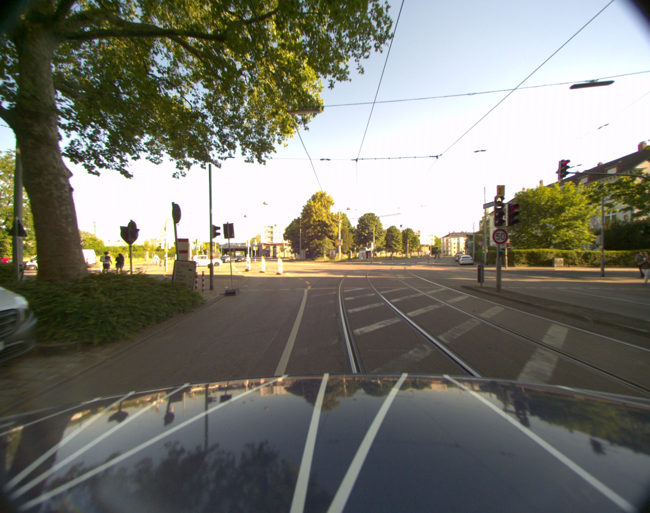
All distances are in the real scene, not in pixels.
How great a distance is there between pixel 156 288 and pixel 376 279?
11.2 meters

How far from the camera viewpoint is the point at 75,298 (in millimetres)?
4835

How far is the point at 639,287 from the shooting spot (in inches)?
435

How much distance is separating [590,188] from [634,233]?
21.4 meters

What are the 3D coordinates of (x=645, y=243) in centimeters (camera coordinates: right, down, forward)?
(3998, -162, 2873)

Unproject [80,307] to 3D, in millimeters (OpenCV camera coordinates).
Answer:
(-4751, 986, 4538)

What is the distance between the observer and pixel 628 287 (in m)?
10.9

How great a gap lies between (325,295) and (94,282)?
6.79 metres

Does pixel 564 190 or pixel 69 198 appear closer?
pixel 69 198

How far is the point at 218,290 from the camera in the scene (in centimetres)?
1107

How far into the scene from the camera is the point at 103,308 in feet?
15.1

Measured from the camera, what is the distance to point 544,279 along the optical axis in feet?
46.3

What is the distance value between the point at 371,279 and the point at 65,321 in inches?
493

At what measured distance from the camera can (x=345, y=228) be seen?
180ft

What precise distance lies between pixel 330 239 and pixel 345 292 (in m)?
43.5

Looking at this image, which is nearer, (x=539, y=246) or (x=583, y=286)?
(x=583, y=286)

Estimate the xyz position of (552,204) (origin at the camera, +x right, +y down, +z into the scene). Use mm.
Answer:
(27269, -6272, 27680)

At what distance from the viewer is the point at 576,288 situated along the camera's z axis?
410 inches

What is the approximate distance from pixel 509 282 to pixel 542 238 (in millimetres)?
22605

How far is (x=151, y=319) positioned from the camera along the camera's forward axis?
17.1ft

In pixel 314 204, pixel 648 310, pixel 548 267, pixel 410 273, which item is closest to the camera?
pixel 648 310

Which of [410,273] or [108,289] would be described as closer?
[108,289]

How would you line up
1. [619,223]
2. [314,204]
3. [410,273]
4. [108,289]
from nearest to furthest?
[108,289], [410,273], [619,223], [314,204]
